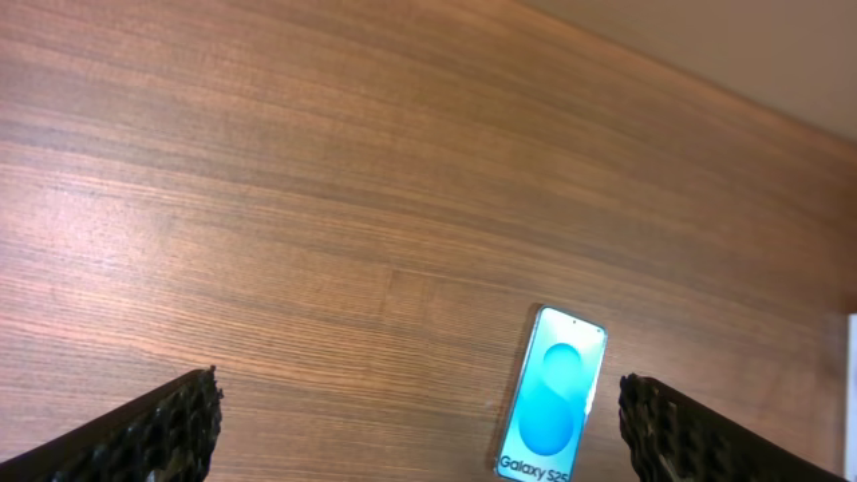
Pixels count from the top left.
Prompt: Need depth of the phone from the camera. (Unit: inches) No need to be exact.
Response: 15 inches

Prompt: right of the claw: the phone? Write 1 for yes and 0 for no.
Response: 1

